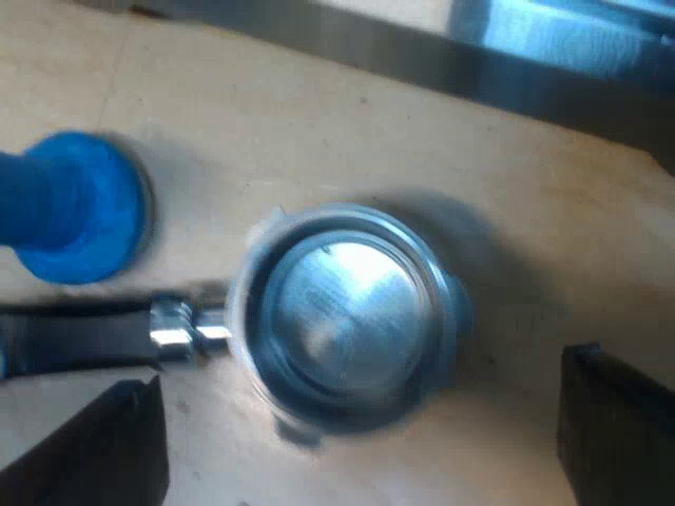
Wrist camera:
the point at (487, 395) → the basket near (348, 311) length (inches): 2
the basket near (348, 311) depth estimate (inches): 7
lens-to-point at (522, 270) distance (inches): 8
camera range to the point at (487, 395) (inches): 8
farthest of the point at (655, 409) and the point at (110, 173): point at (110, 173)
depth to the point at (29, 268) (inches): 9
depth reading for the point at (459, 199) (inches): 8
